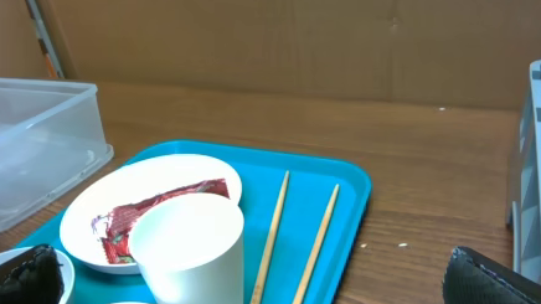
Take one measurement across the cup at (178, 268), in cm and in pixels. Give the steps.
Actual span ~ 6.6 cm
Endpoints: (139, 268), (242, 268)
Span in pixels = 242 - 139 = 103 px
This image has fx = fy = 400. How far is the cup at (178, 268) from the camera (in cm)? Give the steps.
Depth = focal length * actual span / span in pixels = 400 * 6.6 / 103 = 25.6 cm
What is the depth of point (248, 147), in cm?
54.7
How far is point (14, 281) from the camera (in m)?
0.078
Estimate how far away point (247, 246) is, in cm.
36.8
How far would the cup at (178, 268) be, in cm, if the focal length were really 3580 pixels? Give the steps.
Depth = focal length * actual span / span in pixels = 3580 * 6.6 / 103 = 229.4 cm
